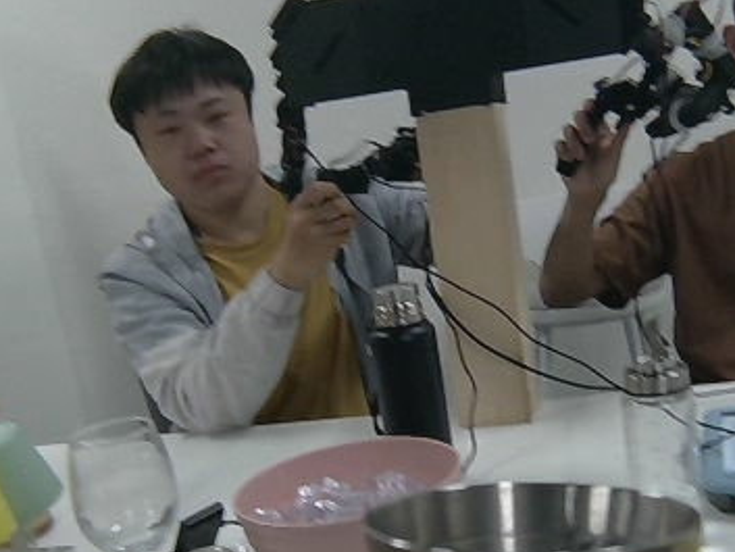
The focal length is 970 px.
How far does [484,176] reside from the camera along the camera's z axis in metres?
1.141

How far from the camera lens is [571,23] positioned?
1079 mm

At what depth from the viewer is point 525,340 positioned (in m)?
1.166

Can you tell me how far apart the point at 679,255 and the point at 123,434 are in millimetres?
1083

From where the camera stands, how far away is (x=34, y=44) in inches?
104.18

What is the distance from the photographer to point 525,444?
3.621 ft

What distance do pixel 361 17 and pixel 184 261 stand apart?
0.481 metres

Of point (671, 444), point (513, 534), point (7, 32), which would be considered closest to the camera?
point (513, 534)

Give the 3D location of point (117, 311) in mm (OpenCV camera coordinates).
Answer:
(-363, 54, 1458)

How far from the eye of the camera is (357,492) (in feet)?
2.787

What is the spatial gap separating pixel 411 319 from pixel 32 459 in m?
0.385

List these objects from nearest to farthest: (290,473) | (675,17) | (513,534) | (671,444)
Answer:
(513,534)
(671,444)
(290,473)
(675,17)

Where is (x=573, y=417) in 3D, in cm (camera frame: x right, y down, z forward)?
(25.5, 17.5, 117.6)

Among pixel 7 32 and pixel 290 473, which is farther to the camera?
pixel 7 32

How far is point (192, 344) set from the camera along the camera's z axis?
1.390 m

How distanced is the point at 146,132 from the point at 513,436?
0.648m

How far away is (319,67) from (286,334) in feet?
1.119

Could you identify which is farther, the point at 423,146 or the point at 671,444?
the point at 423,146

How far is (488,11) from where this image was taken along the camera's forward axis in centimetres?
109.9

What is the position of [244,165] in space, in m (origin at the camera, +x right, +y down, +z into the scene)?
(-0.169, -0.152, 1.395)

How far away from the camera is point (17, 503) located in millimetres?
908

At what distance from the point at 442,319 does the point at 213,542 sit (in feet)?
1.409

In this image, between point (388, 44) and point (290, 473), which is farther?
point (388, 44)
